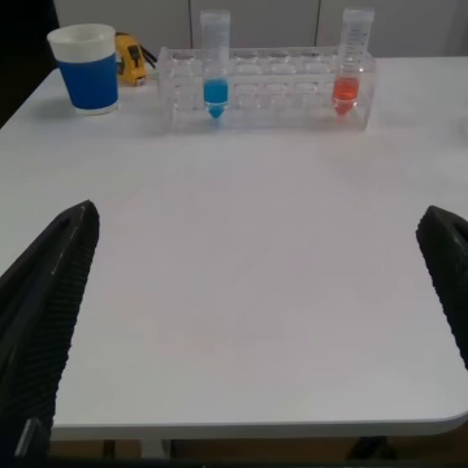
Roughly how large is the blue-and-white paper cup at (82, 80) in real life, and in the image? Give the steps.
Physical size ≈ 10.6 cm
Edges: (80, 25), (84, 113)
Size in the image = √((84 − 80)² + (113 − 25)²) = 88 px
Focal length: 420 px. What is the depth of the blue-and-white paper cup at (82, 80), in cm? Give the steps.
Depth = focal length × physical size ÷ size in the image = 420 × 10.6 ÷ 88 = 50.6 cm
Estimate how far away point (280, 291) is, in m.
0.299
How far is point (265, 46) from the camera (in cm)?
135.5
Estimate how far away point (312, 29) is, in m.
1.309
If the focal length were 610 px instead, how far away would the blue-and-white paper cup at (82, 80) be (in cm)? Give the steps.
Depth = focal length × physical size ÷ size in the image = 610 × 10.6 ÷ 88 = 73.5 cm
